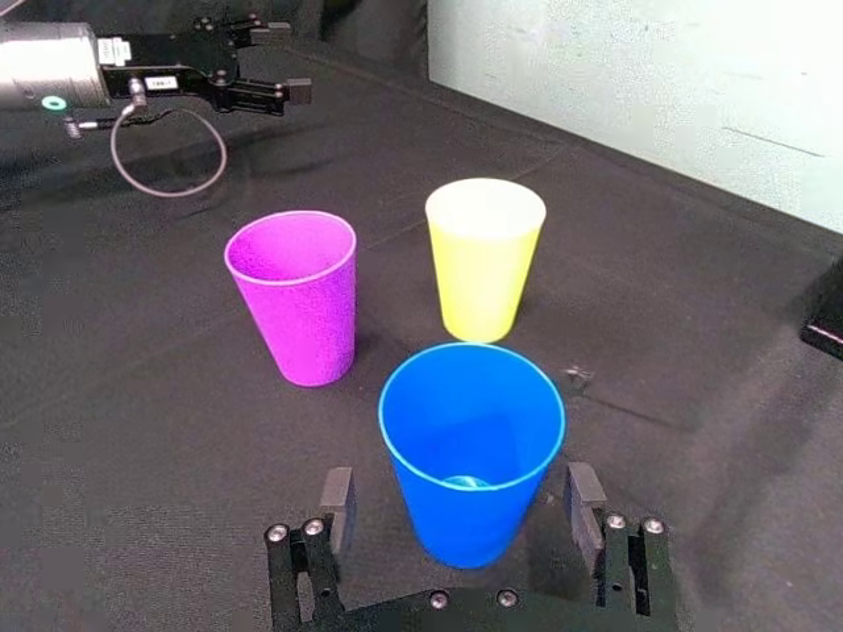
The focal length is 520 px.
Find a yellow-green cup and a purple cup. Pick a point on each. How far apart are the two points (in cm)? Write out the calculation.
Yellow-green cup: at (484, 220), depth ≈ 27.7 cm
Purple cup: at (291, 260), depth ≈ 29.0 cm
Difference across the image ≈ 10.8 cm
Depth difference = 29.0 − 27.7 = 1.3 cm
Total distance = √(difference across the image² + depth difference²) = √(10.8² + 1.3²) = 10.9 cm
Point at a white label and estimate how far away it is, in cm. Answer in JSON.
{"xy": [153, 82], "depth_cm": 38.4}
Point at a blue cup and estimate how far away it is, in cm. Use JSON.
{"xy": [472, 415], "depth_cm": 22.3}
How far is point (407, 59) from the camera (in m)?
0.90
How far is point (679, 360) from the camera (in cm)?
30.6
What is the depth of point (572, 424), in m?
0.27
